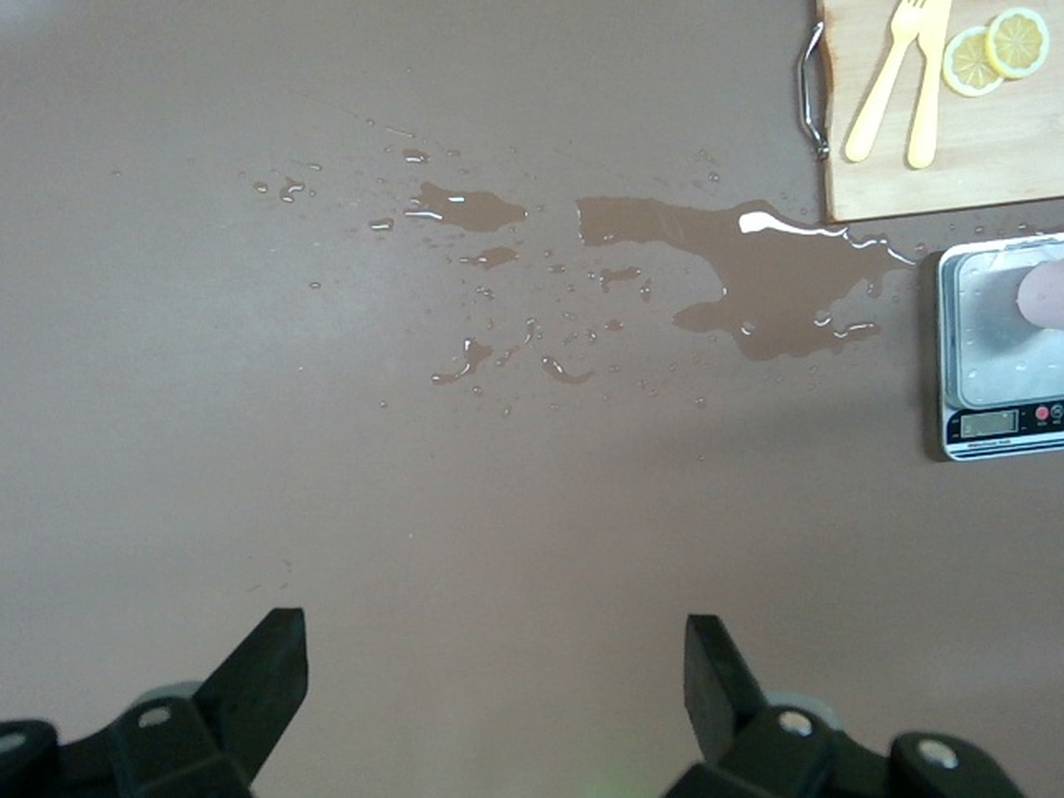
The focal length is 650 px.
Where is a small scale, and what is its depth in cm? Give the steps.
Pixel: (999, 361)
Edge pixels: (1000, 241), (1000, 456)
Apparent span = 456 - 241 = 215 px
Real span ≈ 20.2 cm
Depth = focal length · real span / apparent span = 650 · 20.2 / 215 = 61.1 cm
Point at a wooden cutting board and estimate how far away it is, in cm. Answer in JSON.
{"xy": [999, 157], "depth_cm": 57.6}
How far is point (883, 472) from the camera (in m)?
0.636
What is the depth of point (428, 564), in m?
0.647
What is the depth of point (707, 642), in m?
0.134
